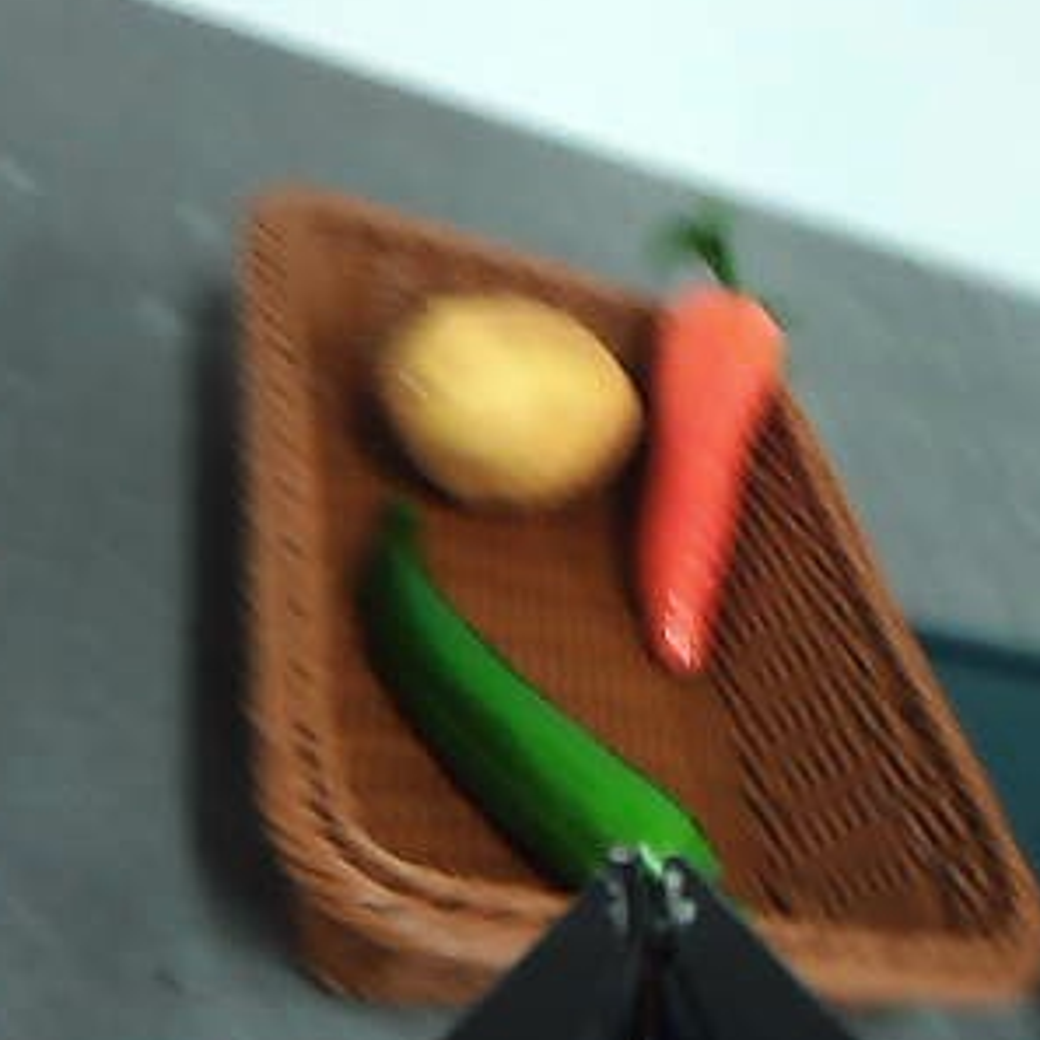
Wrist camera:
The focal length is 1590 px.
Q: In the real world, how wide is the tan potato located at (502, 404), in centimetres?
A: 7.7 cm
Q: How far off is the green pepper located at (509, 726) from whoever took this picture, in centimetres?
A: 39.0 cm
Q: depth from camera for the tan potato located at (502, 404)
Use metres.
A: 0.461 m
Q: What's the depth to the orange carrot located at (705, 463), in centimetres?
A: 50.3 cm
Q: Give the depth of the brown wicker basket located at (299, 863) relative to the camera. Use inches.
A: 11.8 in
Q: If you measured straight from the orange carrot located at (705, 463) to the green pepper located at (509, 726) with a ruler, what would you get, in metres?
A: 0.145 m
